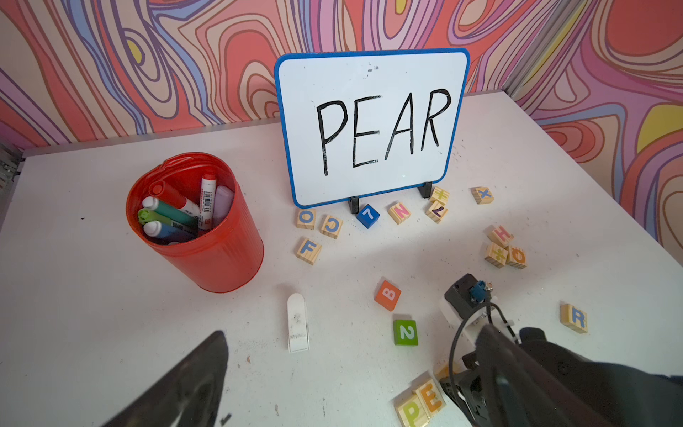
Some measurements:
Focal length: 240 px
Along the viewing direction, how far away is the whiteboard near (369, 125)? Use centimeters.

It's about 37.6 cm away.

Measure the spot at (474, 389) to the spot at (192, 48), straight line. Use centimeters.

Around 61.2 cm, point to point.

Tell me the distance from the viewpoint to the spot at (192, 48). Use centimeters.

Estimated at 41.0 cm.

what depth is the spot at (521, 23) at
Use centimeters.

Roughly 61.0 cm.

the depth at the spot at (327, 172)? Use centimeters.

Maybe 39.1 cm.

